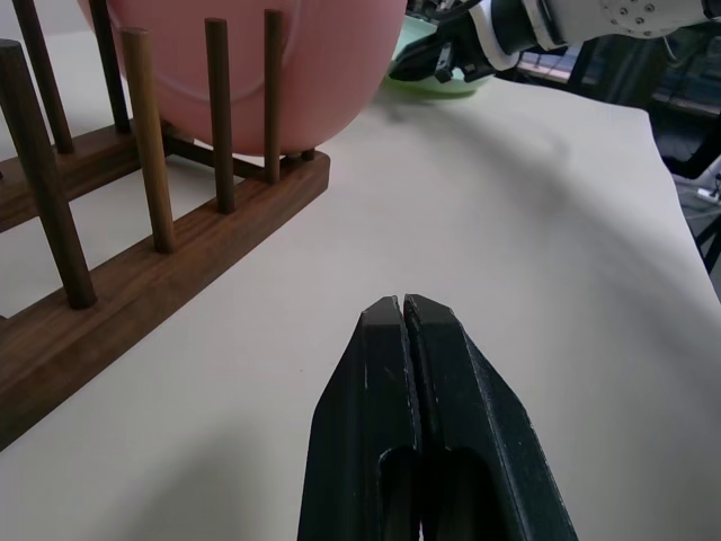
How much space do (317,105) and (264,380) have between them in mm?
131

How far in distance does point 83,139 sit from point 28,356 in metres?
0.161

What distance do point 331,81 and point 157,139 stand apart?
89 mm

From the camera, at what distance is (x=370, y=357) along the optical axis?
0.071 meters

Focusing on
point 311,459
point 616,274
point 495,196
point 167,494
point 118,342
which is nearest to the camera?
point 311,459

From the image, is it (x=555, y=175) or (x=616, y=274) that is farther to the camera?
(x=555, y=175)

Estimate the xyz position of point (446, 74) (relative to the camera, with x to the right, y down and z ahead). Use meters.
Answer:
(0.073, -0.168, 0.377)

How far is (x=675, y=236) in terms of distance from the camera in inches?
11.66

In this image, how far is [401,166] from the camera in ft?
1.031

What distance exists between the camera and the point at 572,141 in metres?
0.421

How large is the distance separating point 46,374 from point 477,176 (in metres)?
0.279

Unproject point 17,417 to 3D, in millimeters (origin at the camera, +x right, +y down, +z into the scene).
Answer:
(-93, 40, 120)

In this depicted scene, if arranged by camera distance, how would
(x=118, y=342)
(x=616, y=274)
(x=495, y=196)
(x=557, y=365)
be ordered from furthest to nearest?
(x=495, y=196) > (x=616, y=274) > (x=557, y=365) > (x=118, y=342)

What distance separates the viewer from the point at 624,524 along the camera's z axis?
0.422 feet

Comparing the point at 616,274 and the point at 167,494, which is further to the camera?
the point at 616,274

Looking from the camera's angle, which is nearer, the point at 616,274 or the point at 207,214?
the point at 207,214

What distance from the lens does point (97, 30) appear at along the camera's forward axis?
0.220 m

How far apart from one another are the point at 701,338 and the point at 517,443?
0.673 feet

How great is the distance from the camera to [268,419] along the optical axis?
0.140 meters

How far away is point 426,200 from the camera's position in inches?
10.98

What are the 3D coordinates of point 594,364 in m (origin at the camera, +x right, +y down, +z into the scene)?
(0.097, 0.038, 0.183)

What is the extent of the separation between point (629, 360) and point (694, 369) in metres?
0.031

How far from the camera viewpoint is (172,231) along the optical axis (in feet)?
0.550
